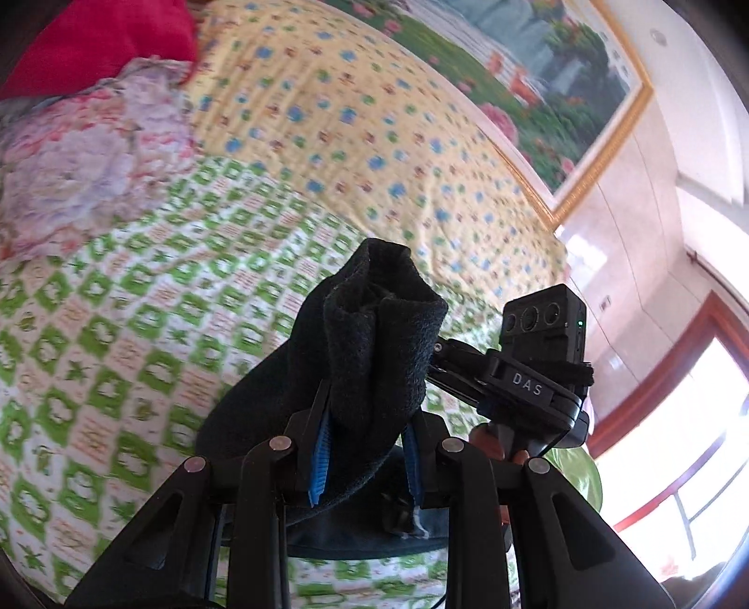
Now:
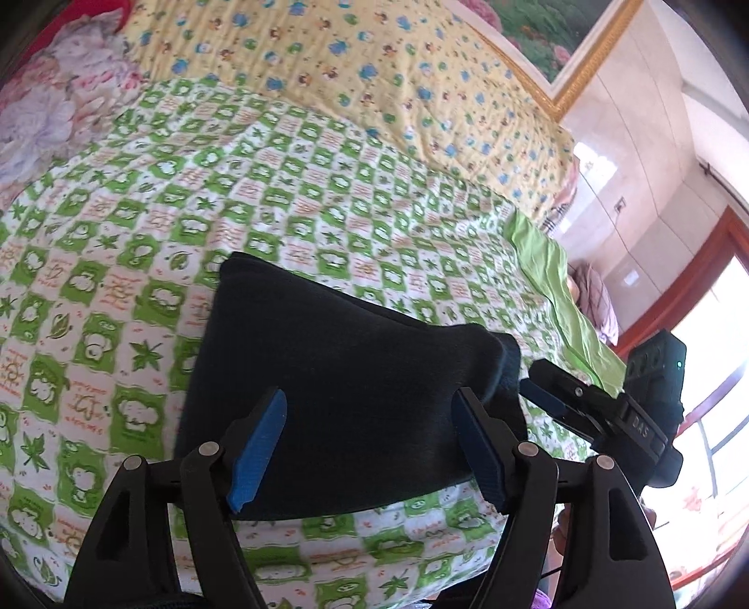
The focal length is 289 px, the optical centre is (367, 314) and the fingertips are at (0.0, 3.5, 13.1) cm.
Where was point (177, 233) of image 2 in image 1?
[239, 341]
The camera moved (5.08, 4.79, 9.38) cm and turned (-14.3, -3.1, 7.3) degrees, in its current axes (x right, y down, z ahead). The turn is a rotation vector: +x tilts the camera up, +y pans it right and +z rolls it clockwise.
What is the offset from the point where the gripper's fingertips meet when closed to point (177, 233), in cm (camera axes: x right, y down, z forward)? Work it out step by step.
Match in image 1: (239, 341)
Lens distortion: too large to triangulate
Estimated depth ≈ 22.8 cm
Right of the camera ≈ -18.5 cm
Down from the camera ≈ -7.8 cm
From the fingertips = (right, down, depth) - fingertips = (-18.5, -7.8, 22.8) - (0.0, 3.5, 13.1) = (-18.5, -11.3, 9.7) cm
Between the fingers? no
